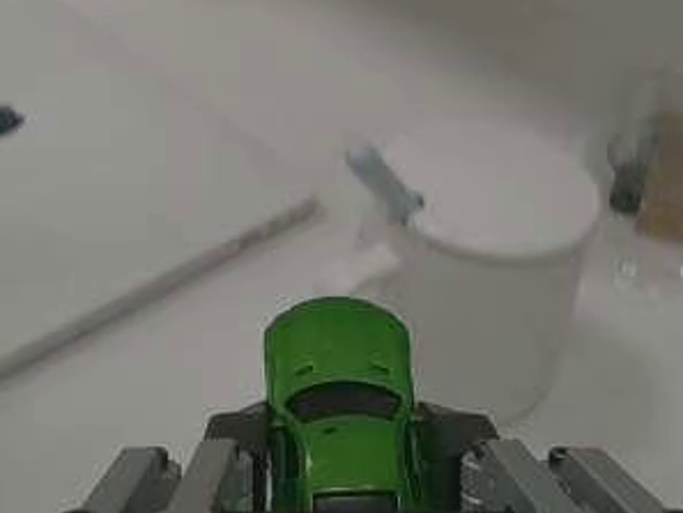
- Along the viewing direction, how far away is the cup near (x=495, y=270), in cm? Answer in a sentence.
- The cup near (x=495, y=270) is at a depth of 31.4 centimeters.
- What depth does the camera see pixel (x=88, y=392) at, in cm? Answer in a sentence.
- From the lens, pixel (x=88, y=392) is about 36.5 centimeters away.
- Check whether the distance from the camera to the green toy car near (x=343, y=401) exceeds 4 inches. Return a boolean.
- True
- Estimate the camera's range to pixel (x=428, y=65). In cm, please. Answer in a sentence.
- From the viewpoint of this photo, pixel (x=428, y=65) is 59.1 centimeters away.
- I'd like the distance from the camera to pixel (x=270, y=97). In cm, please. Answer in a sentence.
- Pixel (x=270, y=97) sits 54.5 centimeters from the camera.
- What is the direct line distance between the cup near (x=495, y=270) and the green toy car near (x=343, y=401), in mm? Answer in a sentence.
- Going straight from the cup near (x=495, y=270) to the green toy car near (x=343, y=401) covers 127 millimeters.
